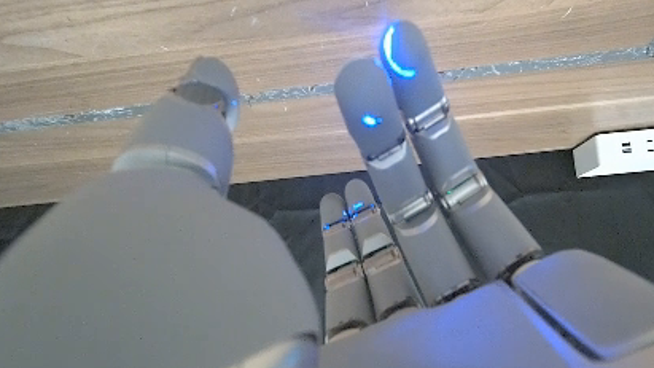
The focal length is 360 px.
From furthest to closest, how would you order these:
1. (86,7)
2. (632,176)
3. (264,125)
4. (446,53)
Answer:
(632,176) → (264,125) → (446,53) → (86,7)

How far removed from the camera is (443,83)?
32.4 cm

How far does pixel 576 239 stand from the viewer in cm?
49.3

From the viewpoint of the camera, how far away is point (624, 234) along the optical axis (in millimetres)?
479

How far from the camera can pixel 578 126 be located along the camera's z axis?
17.00 inches

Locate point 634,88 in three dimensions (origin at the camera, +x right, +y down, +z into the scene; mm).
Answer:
(326, -95, 338)

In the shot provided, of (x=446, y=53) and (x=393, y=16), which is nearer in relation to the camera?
(x=393, y=16)

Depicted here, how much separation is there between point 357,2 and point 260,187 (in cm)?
41.5

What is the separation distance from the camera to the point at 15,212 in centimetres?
64.9

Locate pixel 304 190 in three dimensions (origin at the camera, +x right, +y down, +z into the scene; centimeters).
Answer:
(-3.1, 1.2, 60.0)

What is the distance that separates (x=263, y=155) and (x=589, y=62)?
14.69 inches

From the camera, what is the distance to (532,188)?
0.52 meters

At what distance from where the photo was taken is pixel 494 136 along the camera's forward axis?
45.3 centimetres

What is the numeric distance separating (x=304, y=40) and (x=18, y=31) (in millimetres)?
168

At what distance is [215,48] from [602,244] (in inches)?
22.36

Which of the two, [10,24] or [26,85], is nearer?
[10,24]

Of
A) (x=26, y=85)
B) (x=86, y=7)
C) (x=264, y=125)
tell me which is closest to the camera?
(x=86, y=7)

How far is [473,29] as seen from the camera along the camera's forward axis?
10.00 inches

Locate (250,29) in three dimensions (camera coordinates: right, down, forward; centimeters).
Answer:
(-4.6, -9.1, 25.8)

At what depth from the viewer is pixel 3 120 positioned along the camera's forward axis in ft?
1.22

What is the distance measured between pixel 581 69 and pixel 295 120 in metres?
0.28

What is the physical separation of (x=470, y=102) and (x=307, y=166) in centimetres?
25.1

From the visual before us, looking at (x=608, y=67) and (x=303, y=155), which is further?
(x=303, y=155)
